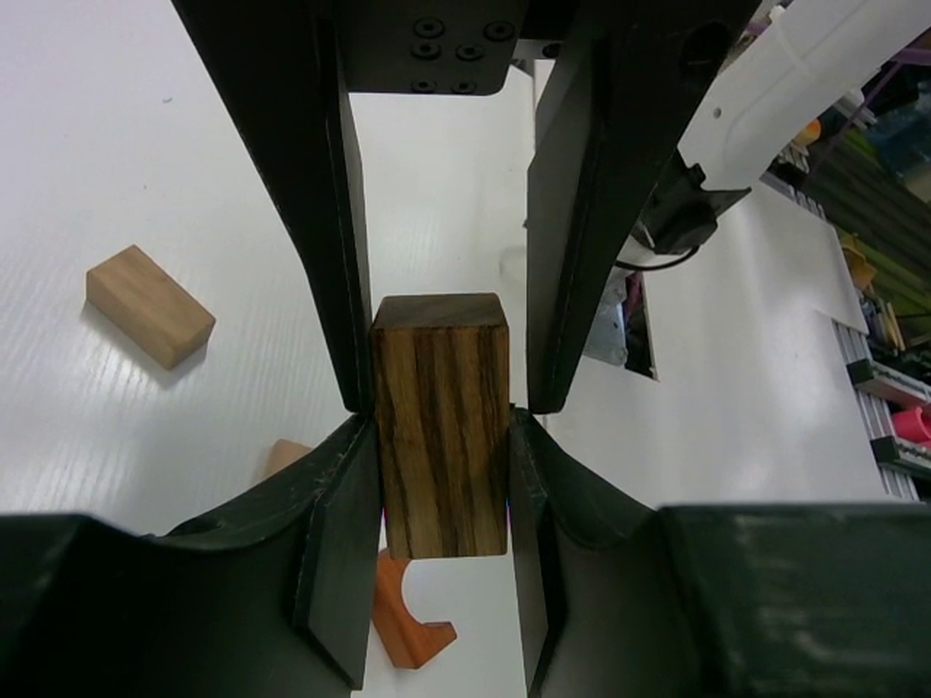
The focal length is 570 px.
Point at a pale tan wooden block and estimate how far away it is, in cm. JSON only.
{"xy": [143, 301], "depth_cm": 29.6}
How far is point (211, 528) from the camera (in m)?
0.072
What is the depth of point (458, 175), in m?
0.508
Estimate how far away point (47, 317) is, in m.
0.295
